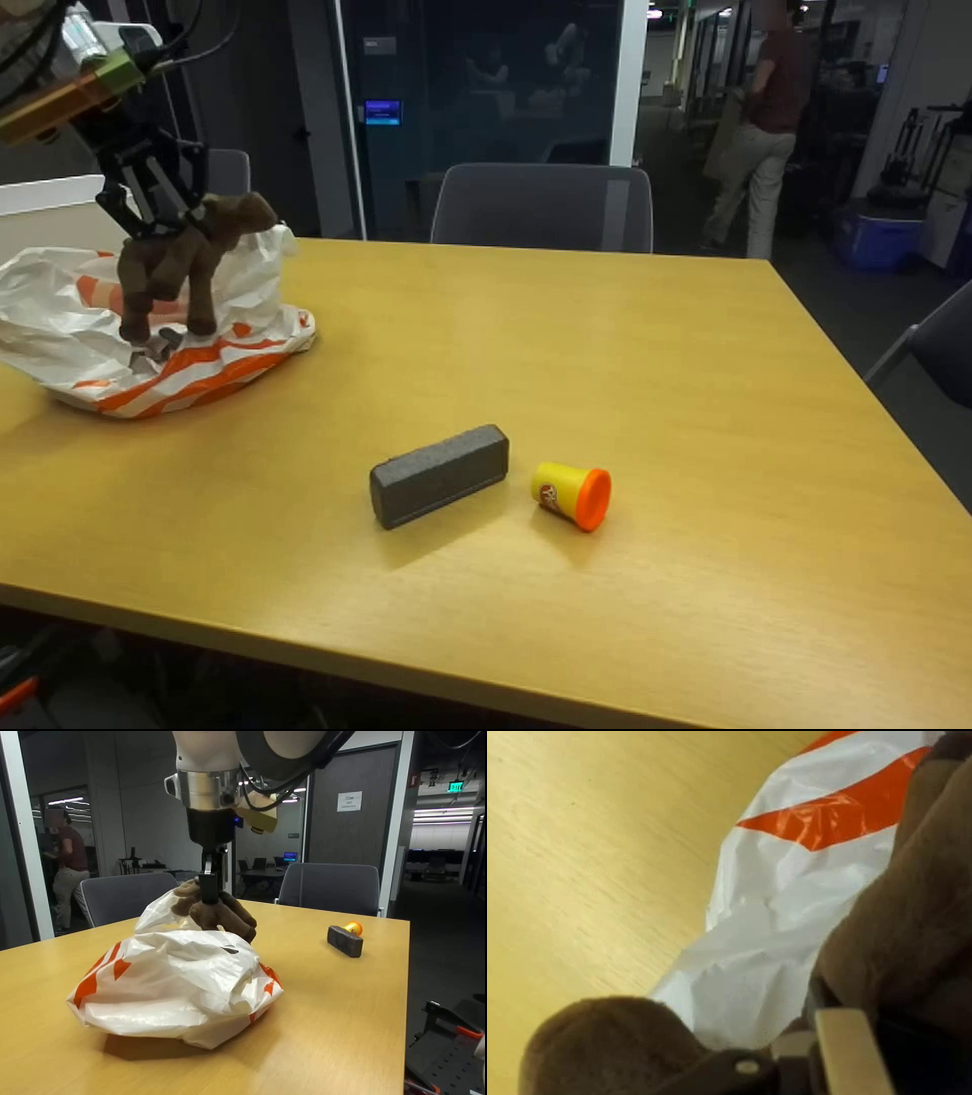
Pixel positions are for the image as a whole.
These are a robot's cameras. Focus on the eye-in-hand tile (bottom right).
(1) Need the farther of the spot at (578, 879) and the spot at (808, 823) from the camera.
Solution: spot at (578, 879)
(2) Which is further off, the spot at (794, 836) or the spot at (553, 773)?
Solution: spot at (553, 773)
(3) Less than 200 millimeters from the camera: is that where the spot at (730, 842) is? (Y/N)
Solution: N
